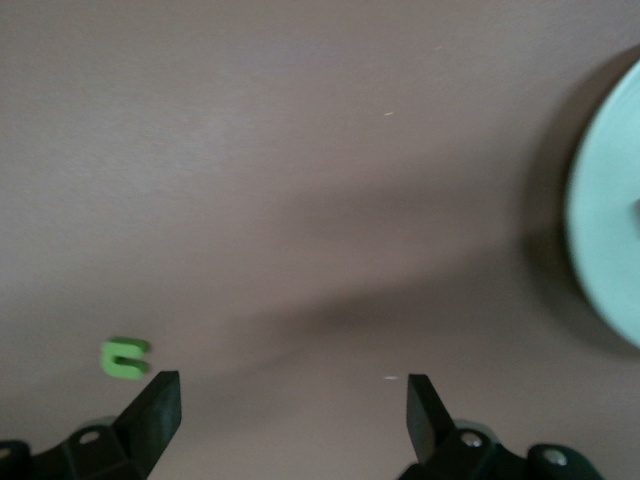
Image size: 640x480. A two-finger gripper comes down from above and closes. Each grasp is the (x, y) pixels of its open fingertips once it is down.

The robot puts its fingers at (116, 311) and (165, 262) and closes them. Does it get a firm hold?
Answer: No

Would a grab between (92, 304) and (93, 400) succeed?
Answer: No

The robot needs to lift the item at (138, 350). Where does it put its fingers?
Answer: [[90, 350], [163, 360]]

